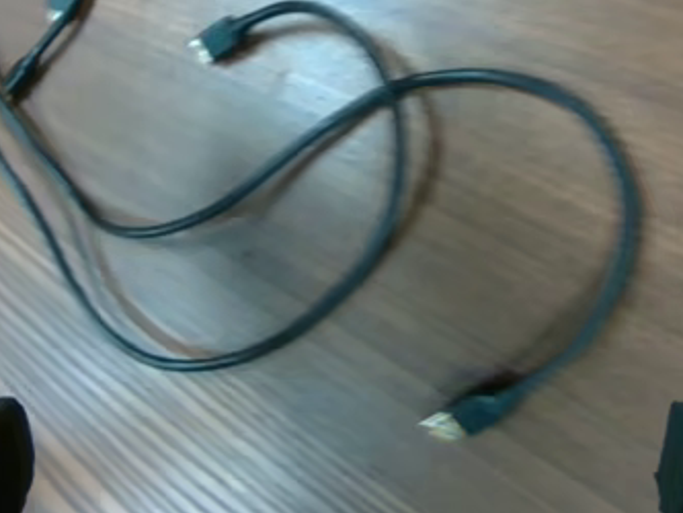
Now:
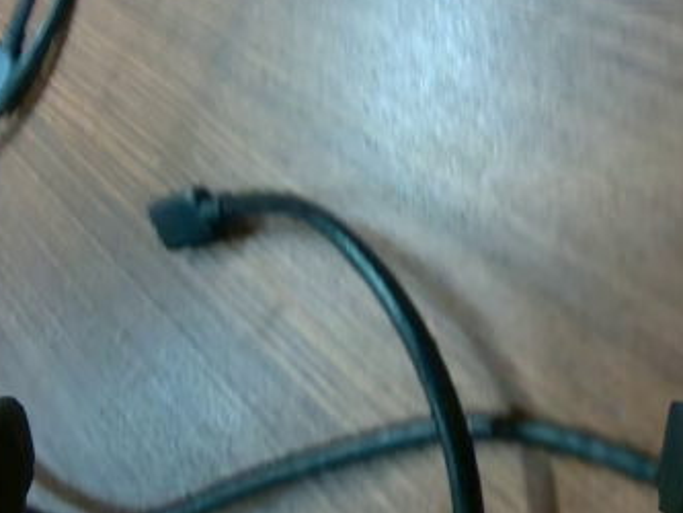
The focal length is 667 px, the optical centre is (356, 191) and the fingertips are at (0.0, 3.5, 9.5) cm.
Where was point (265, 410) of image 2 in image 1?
[284, 127]
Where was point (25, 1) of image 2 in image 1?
out of view
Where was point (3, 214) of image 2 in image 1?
[78, 84]
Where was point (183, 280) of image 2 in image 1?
[221, 78]
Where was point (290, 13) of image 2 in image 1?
out of view
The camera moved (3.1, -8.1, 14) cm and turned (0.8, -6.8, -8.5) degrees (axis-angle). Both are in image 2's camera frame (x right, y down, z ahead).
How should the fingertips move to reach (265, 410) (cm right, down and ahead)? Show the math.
Same point in image 1: (284, 127)
Lens distortion: small
Without the rotation = (284, 127) rotated by (-0.8, 6.8, 8.5) degrees = (373, 133)
Parallax in y = 133 - 410 = -277 px
Pixels from centre = 133 - 191 = -58 px
Depth = (focal length * move down - pixels from centre * move ahead) / parallax = (667 * (-8.1) - (-58) * 14) / (-277) = (-5402.7 - (-812)) / (-277) = -4590.7 / (-277) = 16.6 cm
Right of the camera = (x - centre x) * depth / focal length = (265 - 356) * 16.6 / 667 = -2.3 cm
Down from the camera = (y - centre y) * depth / focal length = (410 - 191) * 16.6 / 667 = 5.5 cm
From the fingertips = (right, down, depth) - fingertips = (-2.3, 5.5, 16.6) - (0.0, 3.5, 9.5) = (-2.3, 2.0, 7.1) cm
Would the fingertips close on that exact spot? no
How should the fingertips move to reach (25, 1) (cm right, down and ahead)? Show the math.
Same point in image 1: out of view, so can't triangulate
Depth by eye ~ 24.2 cm
Right of the camera = (x - centre x) * depth / focal length = (25 - 356) * 24.2 / 667 = -12.0 cm
Down from the camera = (y - centre y) * depth / focal length = (1 - 191) * 24.2 / 667 = -6.9 cm
From the fingertips = (right, down, depth) - fingertips = (-12.0, -6.9, 24.2) - (0.0, 3.5, 9.5) = (-12.0, -10.4, 14.7) cm
Would the fingertips close on that exact spot? no
